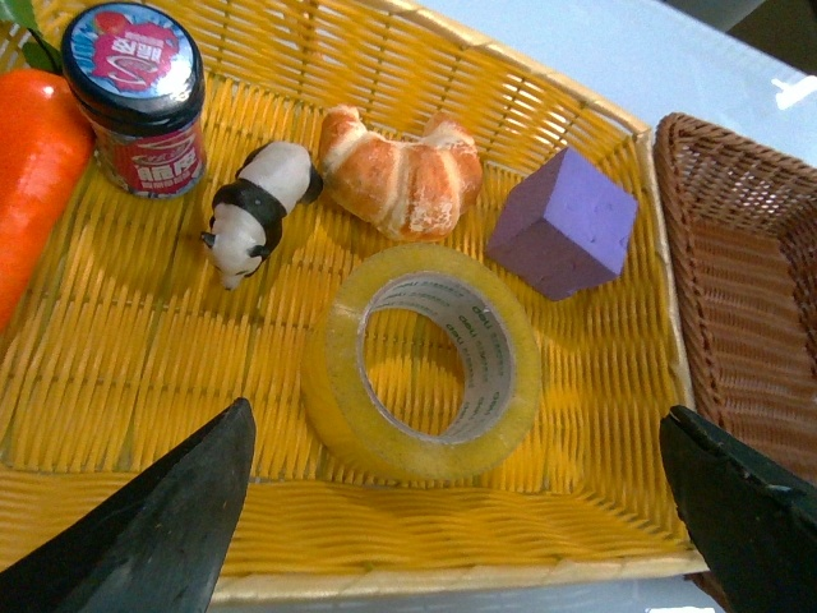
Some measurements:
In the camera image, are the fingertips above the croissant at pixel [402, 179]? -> no
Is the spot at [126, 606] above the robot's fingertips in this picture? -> no
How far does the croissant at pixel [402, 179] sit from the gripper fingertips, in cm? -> 18.7 centimeters
